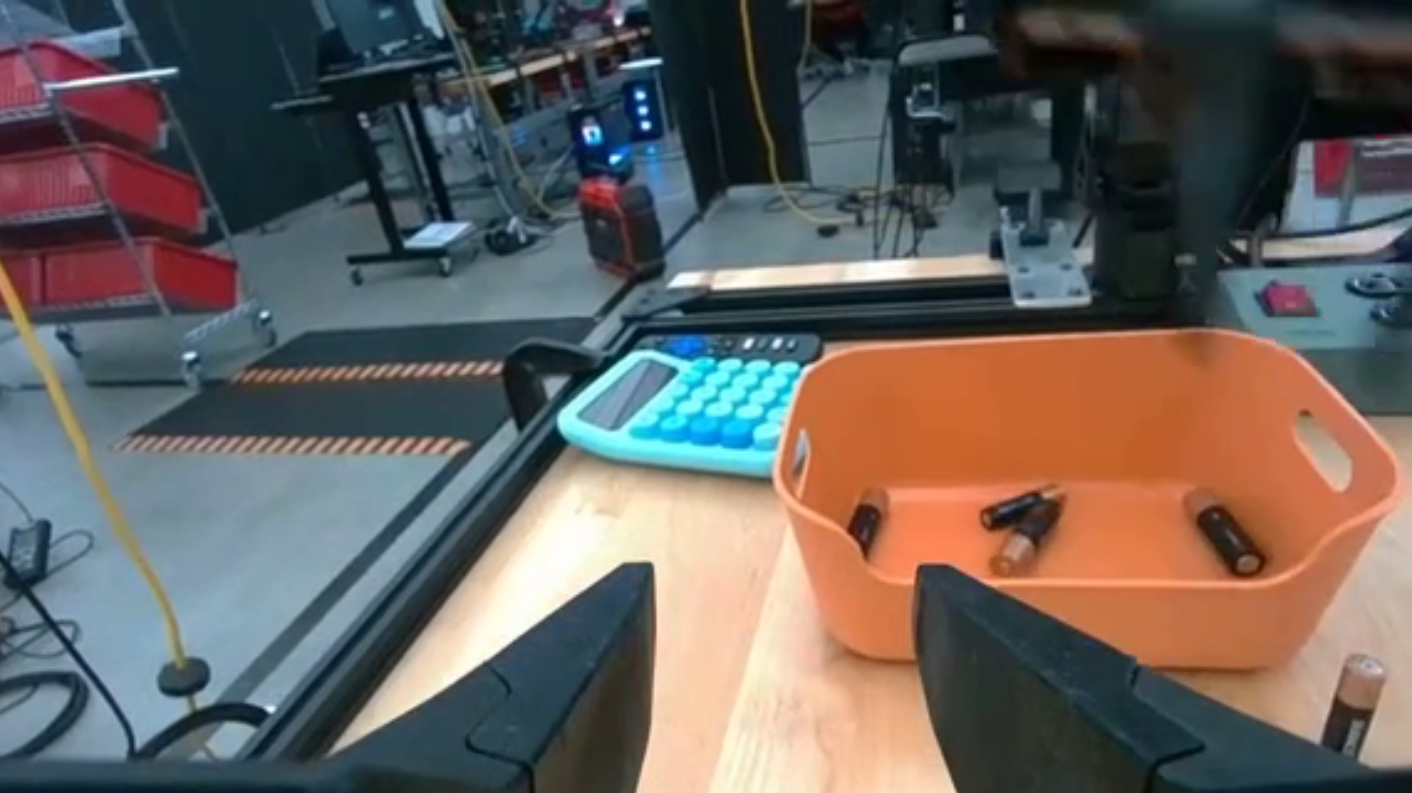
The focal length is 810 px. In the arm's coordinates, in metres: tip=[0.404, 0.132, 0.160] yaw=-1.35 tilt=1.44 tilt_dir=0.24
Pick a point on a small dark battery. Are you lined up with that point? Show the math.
Small dark battery: at (1242, 556)
Where the gripper would land, going straight down: below the image
Gap right in the image ≈ 0.175 m
Gap up in the image ≈ 0.180 m
Image right, in the arm's axes = (cos(yaw), sin(yaw)) = (cos(-1.35), sin(-1.35)) = (0.219, -0.976)
Image up, in the arm's axes = (-sin(yaw), cos(yaw)) = (0.976, 0.219)
Move = gap right * image right + gap up * image up = 0.175 * (0.219, -0.976) + 0.180 * (0.976, 0.219) = (0.214, -0.131) m
New position = tip + move = (0.404, 0.132) + (0.214, -0.131) = (0.618, 0.001) m
Distance to move = sqrt(0.214^2 + (-0.131)^2) = 0.251 m
Lined up (within 0.02 m)? 0.251 >= 0.02, so no
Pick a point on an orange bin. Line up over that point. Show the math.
Orange bin: at (1135, 417)
Where the gripper would land, going straight down: below the image
Gap right in the image ≈ 0.159 m
Gap up in the image ≈ 0.246 m
Image right, in the arm's axes = (cos(yaw), sin(yaw)) = (cos(-1.35), sin(-1.35)) = (0.219, -0.976)
Image up, in the arm's axes = (-sin(yaw), cos(yaw)) = (0.976, 0.219)
Move = gap right * image right + gap up * image up = 0.159 * (0.219, -0.976) + 0.246 * (0.976, 0.219) = (0.275, -0.101) m
New position = tip + move = (0.404, 0.132) + (0.275, -0.101) = (0.679, 0.031) m
Distance to move = sqrt(0.275^2 + (-0.101)^2) = 0.293 m
Lined up to begin with (within 0.02 m)? 0.293 >= 0.02, so no
